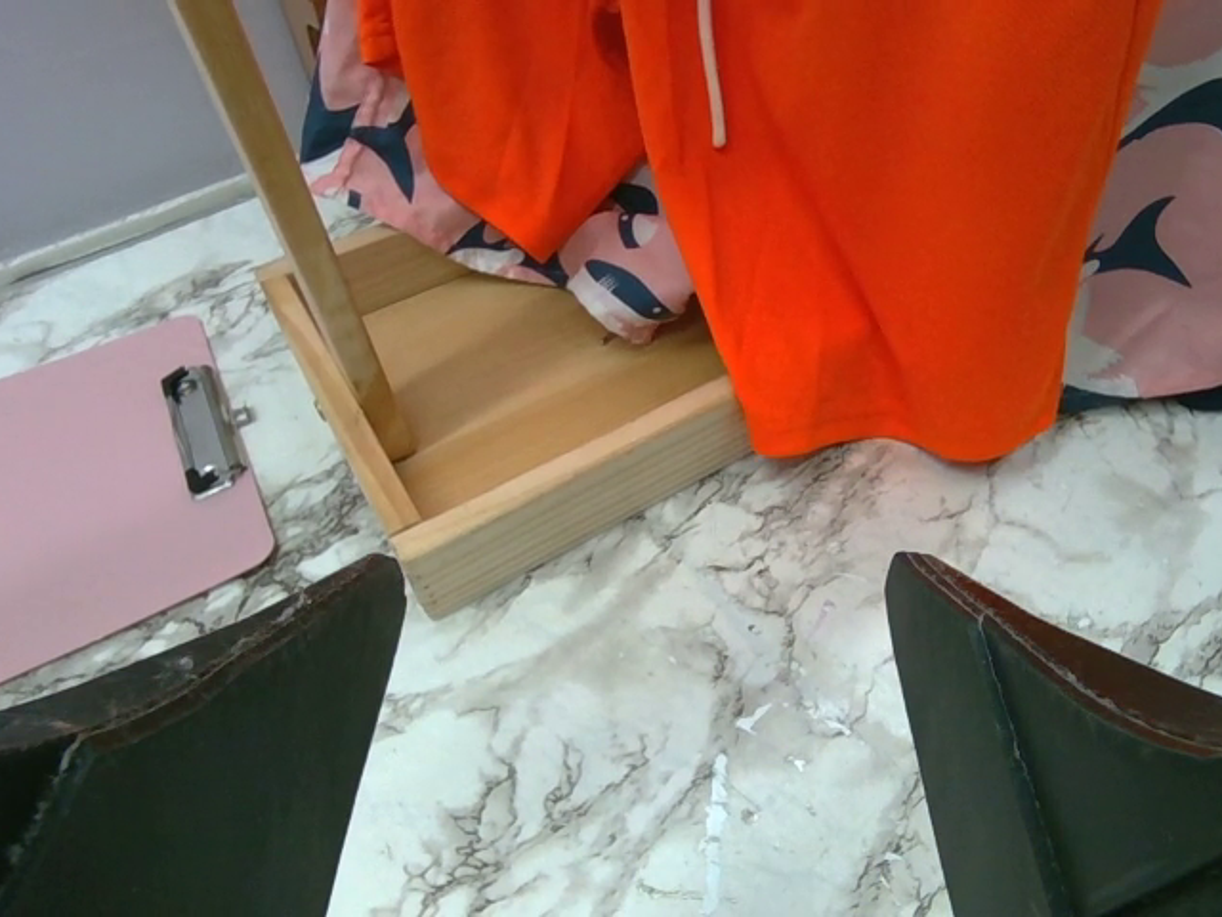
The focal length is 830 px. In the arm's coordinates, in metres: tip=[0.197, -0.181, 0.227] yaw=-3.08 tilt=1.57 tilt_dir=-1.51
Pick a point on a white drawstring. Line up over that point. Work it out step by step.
White drawstring: at (707, 46)
Going straight down, the gripper lands at: (680, 884)
Gap right in the picture ≈ 0.016 m
Gap up in the picture ≈ 0.280 m
Picture right, in the arm's axes = (cos(yaw), sin(yaw)) = (cos(-3.08), sin(-3.08)) = (-0.998, -0.062)
Picture up, in the arm's axes = (-sin(yaw), cos(yaw)) = (0.062, -0.998)
Move = gap right × picture right + gap up × picture up = 0.016 × (-0.998, -0.062) + 0.280 × (0.062, -0.998) = (0.001, -0.280) m
New position = tip + move = (0.197, -0.181) + (0.001, -0.280) = (0.198, -0.461) m
Distance to move = √(0.001² + (-0.280)²) = 0.280 m
Already lined up (within 0.02 m)? 0.280 ≥ 0.02, so no
